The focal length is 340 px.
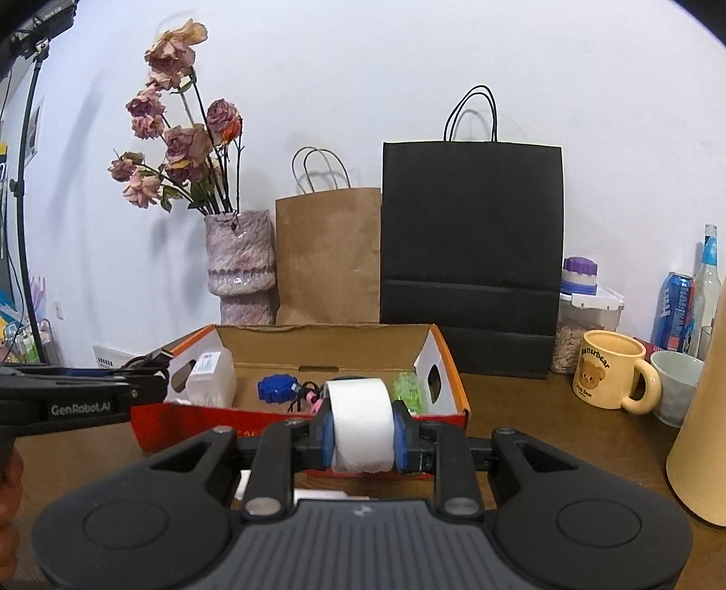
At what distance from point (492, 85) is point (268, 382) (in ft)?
1.921

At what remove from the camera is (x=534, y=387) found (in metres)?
0.416

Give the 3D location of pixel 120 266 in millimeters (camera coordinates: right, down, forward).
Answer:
(-766, -190, 840)

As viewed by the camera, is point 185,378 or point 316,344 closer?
point 185,378

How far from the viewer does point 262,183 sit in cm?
61.2

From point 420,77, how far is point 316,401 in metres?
0.546

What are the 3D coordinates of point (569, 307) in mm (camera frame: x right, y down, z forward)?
(286, -27, 409)

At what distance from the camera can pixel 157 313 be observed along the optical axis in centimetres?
82.9

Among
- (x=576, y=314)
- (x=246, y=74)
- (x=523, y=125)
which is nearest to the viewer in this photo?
(x=576, y=314)

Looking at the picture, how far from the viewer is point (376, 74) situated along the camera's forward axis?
1.574 ft

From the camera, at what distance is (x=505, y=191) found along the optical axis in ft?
1.282

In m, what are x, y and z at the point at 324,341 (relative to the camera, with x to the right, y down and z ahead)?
(-0.058, 0.021, 0.479)

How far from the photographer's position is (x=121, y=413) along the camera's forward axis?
128 millimetres

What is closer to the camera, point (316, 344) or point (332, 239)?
point (316, 344)

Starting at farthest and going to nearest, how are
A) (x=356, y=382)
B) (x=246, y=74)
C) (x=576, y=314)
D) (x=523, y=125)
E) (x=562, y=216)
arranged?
(x=246, y=74) → (x=523, y=125) → (x=576, y=314) → (x=562, y=216) → (x=356, y=382)

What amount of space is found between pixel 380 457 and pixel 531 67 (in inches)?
24.73

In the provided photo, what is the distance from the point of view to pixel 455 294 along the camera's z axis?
453 millimetres

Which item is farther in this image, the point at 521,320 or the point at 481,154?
the point at 521,320

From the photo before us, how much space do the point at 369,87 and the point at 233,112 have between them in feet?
0.822

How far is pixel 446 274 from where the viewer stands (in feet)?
1.477

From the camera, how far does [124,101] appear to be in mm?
660

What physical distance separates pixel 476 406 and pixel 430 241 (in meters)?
0.226

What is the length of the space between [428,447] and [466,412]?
0.171m
